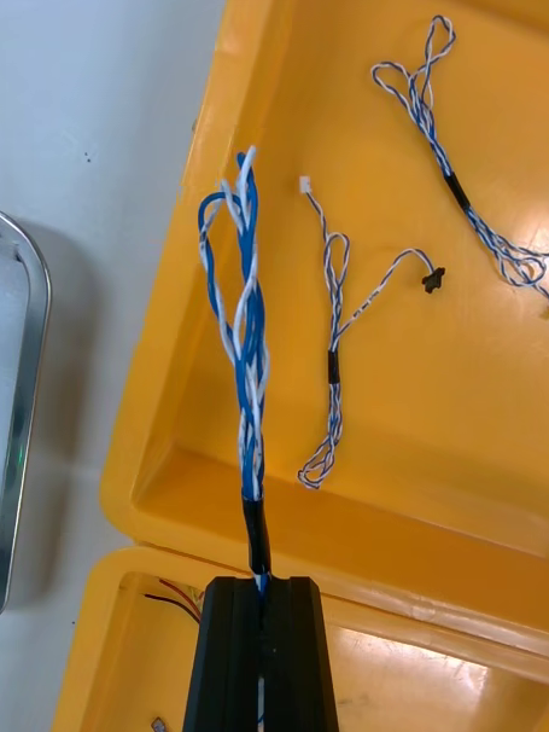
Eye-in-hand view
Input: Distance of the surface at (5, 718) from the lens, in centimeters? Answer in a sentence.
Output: From the lens, the surface at (5, 718) is about 34.9 centimeters away.
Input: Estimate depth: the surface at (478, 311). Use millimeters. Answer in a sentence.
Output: Along the camera's viewing axis, the surface at (478, 311) is 264 millimeters out.
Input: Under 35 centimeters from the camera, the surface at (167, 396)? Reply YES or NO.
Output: YES
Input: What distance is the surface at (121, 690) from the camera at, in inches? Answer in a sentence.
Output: Seen from the camera, the surface at (121, 690) lies at a depth of 13.2 inches.
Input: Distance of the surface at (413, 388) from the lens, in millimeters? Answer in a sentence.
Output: From the lens, the surface at (413, 388) is about 276 millimeters away.
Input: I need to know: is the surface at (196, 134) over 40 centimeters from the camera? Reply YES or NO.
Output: NO
